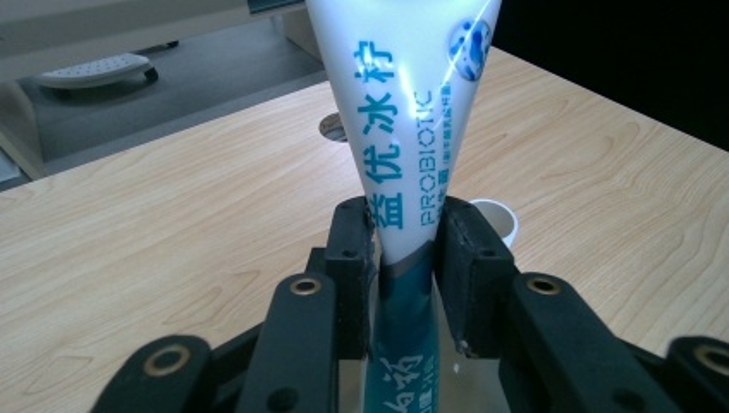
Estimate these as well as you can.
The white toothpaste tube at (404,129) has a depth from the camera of 0.076m.
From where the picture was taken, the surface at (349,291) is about 0.077m away.
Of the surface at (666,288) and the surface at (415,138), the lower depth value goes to the surface at (415,138).
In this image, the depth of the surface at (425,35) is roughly 0.070m.
